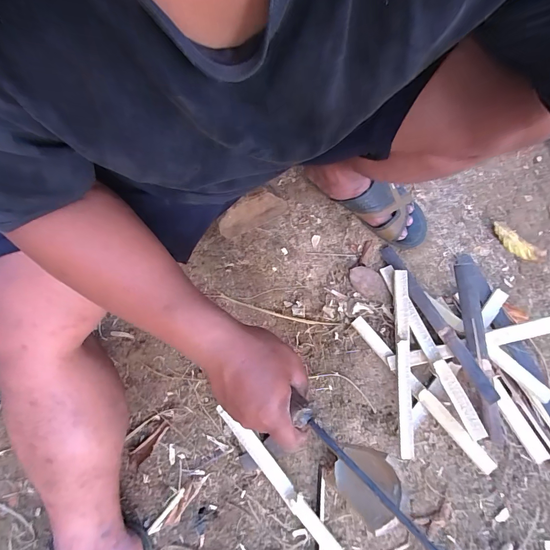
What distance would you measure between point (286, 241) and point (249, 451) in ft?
1.272

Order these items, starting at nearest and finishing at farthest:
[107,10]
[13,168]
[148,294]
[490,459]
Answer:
[107,10]
[13,168]
[148,294]
[490,459]

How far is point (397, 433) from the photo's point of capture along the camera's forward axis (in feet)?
1.940

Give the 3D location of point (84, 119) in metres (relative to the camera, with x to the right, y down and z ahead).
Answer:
(-0.119, -0.097, 0.210)

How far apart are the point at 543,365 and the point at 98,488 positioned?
30.27 inches

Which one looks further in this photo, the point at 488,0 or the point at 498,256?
the point at 498,256

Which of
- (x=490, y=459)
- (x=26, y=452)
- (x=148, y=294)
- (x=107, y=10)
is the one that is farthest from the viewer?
(x=490, y=459)

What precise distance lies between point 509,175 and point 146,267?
78.0 cm

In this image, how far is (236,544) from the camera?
56.0 cm

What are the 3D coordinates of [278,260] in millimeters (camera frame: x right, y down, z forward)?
(7, -30, 669)

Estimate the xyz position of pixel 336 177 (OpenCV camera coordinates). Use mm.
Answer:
(109, -173, 599)

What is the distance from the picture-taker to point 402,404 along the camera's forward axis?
578 mm

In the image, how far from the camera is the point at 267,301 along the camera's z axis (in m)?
0.649

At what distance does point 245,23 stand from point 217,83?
0.146 feet

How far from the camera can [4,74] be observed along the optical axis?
16.5 centimetres

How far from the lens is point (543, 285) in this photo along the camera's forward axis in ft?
2.191

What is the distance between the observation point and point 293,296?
25.95 inches

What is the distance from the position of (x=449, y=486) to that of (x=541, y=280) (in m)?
0.429

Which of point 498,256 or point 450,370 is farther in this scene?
point 498,256

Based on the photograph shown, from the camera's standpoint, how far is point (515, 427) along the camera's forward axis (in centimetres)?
59.7

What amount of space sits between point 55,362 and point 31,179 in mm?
249

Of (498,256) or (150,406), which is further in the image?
(498,256)

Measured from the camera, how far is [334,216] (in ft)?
2.280
